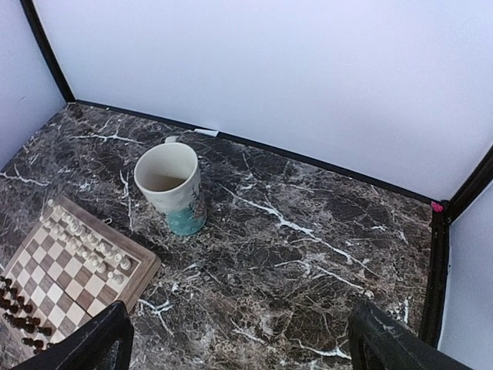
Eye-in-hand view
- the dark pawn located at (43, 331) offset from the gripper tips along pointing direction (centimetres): 10.5
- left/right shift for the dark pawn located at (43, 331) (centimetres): left 31.5
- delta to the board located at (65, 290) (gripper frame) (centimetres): left 29.1; down 22.3; forward 17.8
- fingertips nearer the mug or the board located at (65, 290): mug
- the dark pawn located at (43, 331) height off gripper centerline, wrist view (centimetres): down 25.1
